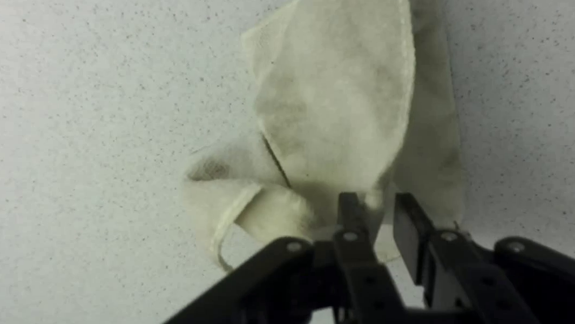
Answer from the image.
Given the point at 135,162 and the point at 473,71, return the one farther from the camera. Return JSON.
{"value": "point at 135,162"}

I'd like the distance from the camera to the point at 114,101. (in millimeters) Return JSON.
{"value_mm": 323}

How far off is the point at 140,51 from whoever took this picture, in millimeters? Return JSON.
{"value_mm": 303}

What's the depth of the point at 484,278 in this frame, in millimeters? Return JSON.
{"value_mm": 97}

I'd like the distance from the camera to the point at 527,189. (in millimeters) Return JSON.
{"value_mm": 300}

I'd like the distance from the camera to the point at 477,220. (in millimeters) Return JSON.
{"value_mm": 316}

